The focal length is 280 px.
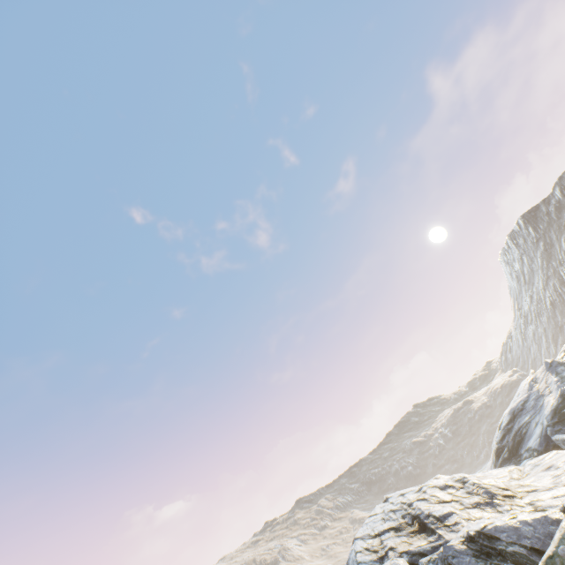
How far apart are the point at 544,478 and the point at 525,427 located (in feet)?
38.5

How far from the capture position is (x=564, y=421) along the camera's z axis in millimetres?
20453

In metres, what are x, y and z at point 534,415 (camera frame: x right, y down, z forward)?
(22.32, 11.77, 25.02)

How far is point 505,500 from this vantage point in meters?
14.8

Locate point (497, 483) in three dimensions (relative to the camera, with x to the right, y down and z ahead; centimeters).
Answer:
(1257, 1174, 1652)

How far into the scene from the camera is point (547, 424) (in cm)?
2142

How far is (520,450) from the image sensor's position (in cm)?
2544

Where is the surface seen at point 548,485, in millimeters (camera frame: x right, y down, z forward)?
(13949, 10618, 14805)

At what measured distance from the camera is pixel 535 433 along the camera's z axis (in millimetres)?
23641

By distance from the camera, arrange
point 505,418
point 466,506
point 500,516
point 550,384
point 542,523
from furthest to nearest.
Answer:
point 505,418
point 550,384
point 466,506
point 500,516
point 542,523

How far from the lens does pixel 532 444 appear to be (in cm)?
2291

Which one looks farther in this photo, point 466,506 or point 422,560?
point 466,506

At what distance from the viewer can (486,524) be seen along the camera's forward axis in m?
11.1

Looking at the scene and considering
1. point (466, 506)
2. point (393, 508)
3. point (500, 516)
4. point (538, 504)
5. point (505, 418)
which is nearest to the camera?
point (500, 516)

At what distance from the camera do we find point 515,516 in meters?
11.1

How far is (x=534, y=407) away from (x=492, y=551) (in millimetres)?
21389

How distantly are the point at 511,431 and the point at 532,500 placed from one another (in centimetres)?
1678

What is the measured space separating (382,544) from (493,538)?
7.10 metres

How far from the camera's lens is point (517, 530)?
10.3 metres

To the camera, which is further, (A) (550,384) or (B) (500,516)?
(A) (550,384)

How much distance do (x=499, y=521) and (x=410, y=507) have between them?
774 cm

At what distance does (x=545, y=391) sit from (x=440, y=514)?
18070 millimetres

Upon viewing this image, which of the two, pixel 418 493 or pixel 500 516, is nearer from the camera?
pixel 500 516
